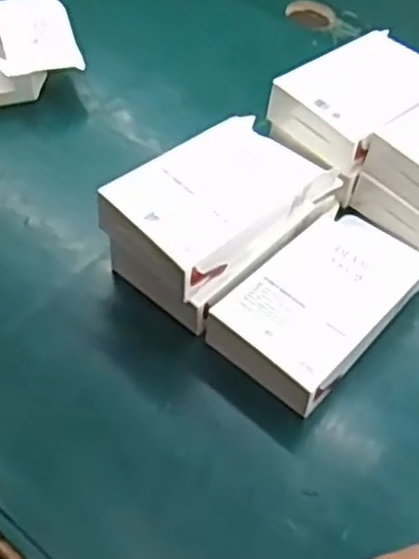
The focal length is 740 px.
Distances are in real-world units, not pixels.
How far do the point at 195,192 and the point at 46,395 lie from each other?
7.16 inches

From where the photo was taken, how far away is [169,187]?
55.0cm

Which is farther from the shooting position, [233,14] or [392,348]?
[233,14]

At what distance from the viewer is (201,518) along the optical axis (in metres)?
0.479

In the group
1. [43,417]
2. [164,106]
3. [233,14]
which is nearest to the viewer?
[43,417]

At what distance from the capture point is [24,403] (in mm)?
534

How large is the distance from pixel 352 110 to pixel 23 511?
394mm

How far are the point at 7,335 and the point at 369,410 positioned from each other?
10.73 inches

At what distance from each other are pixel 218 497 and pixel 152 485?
0.146ft

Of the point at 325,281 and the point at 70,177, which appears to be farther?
the point at 70,177

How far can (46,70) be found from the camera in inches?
27.66

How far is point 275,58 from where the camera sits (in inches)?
31.86

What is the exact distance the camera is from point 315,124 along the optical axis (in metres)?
0.624

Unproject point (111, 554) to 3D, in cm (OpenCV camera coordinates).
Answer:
(-6.0, 16.9, 46.2)

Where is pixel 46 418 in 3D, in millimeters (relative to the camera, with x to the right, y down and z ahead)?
(-114, 97, 529)

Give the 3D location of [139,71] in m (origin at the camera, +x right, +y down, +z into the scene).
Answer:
(-0.073, -0.219, 0.787)

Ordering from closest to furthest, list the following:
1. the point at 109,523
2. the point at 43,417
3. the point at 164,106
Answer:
the point at 109,523 < the point at 43,417 < the point at 164,106

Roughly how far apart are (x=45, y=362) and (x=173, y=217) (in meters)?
0.143

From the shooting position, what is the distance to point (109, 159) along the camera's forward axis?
2.224 ft

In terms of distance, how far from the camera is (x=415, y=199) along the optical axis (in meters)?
0.602

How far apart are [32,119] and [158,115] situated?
118 mm

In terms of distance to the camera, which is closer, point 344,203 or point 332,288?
point 332,288

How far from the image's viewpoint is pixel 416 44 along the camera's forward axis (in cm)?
119.2
